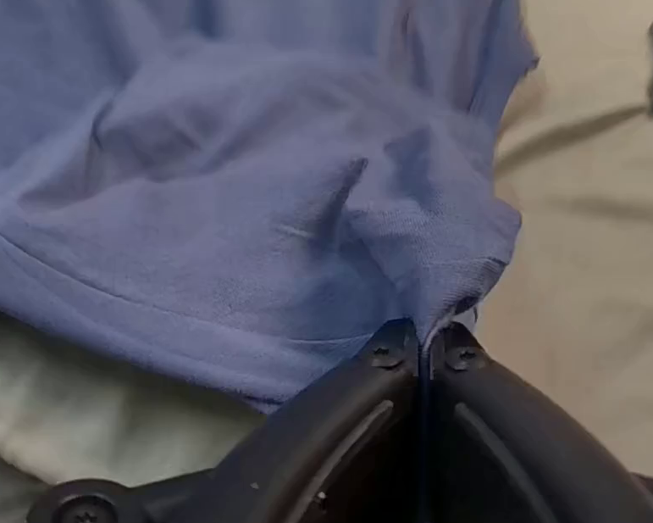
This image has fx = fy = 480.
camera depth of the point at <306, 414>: 3 in
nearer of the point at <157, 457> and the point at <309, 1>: the point at <157, 457>
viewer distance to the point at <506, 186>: 10 in
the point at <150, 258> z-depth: 7 in
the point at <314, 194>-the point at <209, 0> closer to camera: the point at <314, 194>
